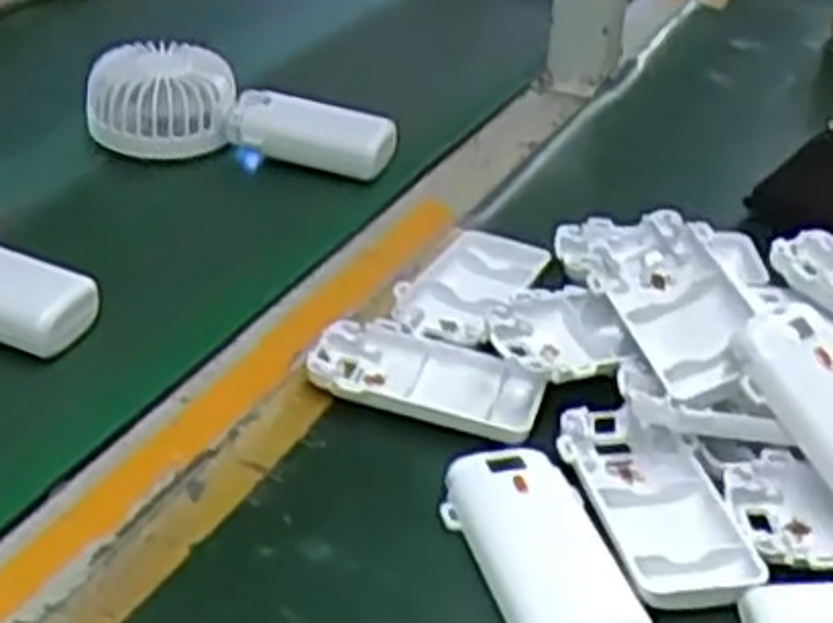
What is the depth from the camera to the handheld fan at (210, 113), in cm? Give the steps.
Opposite edges: (85, 97), (396, 127)
Actual size parallel to the image plane ≈ 18.2 cm
Apparent size = √((396 − 85)² + (127 − 97)²) = 312 px
Focal length ≈ 1220 px
Depth = focal length × actual size ÷ apparent size = 1220 × 18.2 ÷ 312 = 71.2 cm
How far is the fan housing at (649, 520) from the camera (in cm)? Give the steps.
Opposite edges: (585, 407), (712, 607)
Actual size parallel to the image plane ≈ 8.6 cm
Apparent size = √((712 − 585)² + (607 − 407)²) = 237 px
Depth = focal length × actual size ÷ apparent size = 1220 × 8.6 ÷ 237 = 44.3 cm
